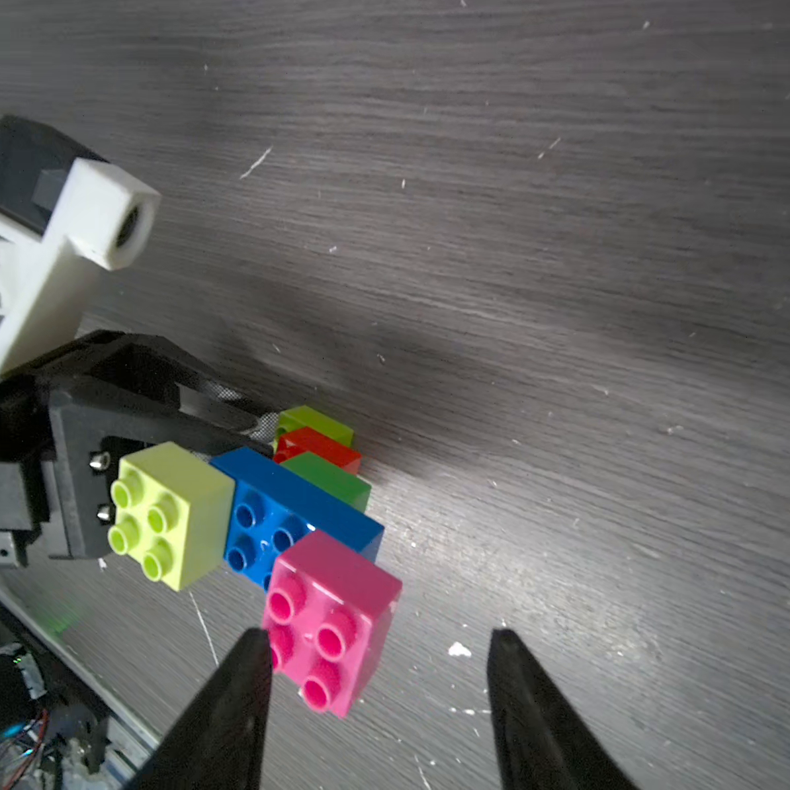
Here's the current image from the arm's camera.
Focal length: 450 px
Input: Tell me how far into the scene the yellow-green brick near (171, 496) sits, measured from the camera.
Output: Roughly 5.3 inches.
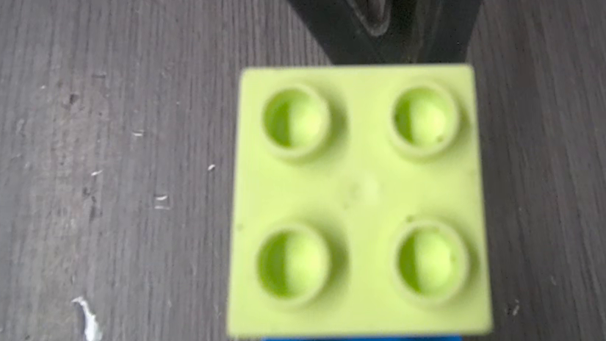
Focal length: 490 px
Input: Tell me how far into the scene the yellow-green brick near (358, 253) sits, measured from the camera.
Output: Roughly 2.7 inches.
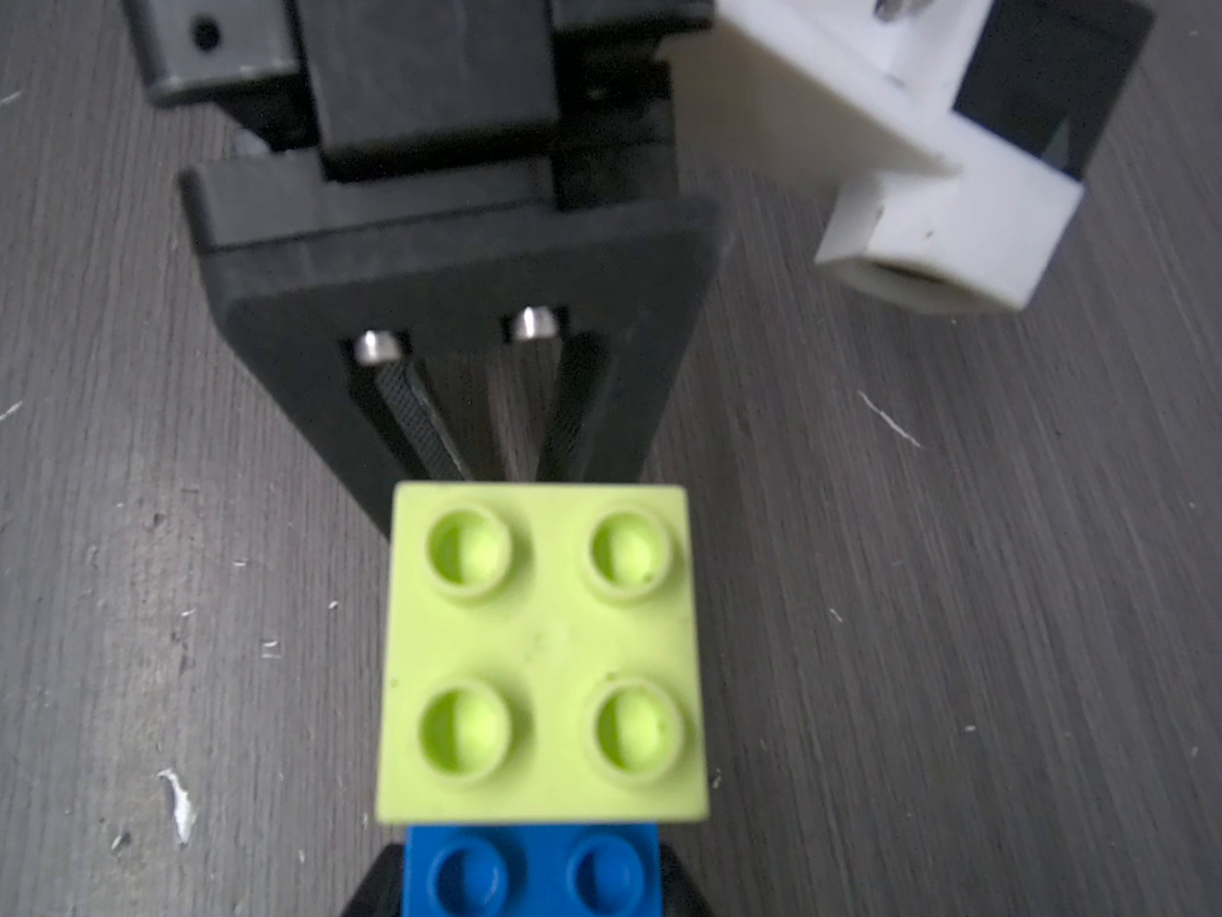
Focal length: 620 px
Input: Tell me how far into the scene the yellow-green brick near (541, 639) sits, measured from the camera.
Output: Roughly 2.7 inches.
